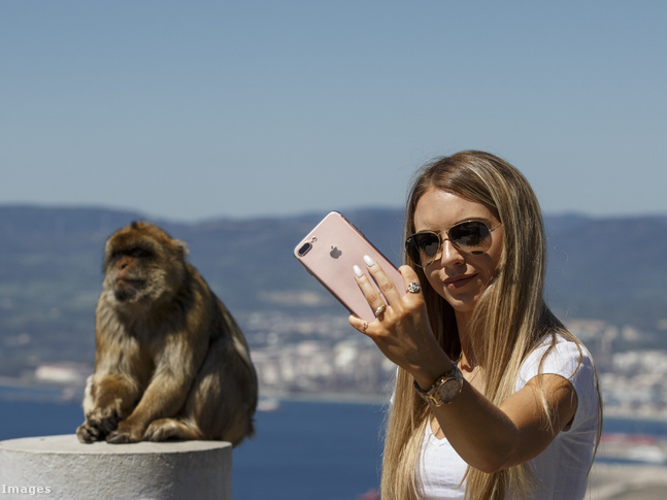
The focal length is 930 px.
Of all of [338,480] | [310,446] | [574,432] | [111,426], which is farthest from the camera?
[310,446]

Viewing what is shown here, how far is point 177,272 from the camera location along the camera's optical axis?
4.59m

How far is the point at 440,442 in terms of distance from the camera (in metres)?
1.79

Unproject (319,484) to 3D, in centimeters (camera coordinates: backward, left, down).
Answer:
(-5025, 78, 1269)

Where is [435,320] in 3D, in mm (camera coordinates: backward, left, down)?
(-2073, -228, 157)

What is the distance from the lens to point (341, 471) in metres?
55.2

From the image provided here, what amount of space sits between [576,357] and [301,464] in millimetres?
56419

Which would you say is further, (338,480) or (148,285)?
(338,480)

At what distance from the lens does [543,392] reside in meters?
1.57

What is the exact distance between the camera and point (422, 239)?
1.82m

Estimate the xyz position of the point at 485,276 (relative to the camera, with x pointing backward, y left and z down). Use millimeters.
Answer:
(-1776, -290, 51)

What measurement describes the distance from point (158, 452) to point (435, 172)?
7.22 feet

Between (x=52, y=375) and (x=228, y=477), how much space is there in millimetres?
79277

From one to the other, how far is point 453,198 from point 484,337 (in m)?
0.28

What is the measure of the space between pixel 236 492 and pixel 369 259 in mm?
49312

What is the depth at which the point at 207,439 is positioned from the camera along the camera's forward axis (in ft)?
14.4

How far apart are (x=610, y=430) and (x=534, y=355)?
81598 mm

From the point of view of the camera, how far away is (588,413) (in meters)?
1.67

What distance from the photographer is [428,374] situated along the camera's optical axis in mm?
1417

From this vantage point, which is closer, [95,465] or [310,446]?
[95,465]

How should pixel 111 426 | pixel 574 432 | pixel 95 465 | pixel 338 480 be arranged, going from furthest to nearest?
pixel 338 480, pixel 111 426, pixel 95 465, pixel 574 432

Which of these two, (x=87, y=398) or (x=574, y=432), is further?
(x=87, y=398)

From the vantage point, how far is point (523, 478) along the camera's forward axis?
1676 mm
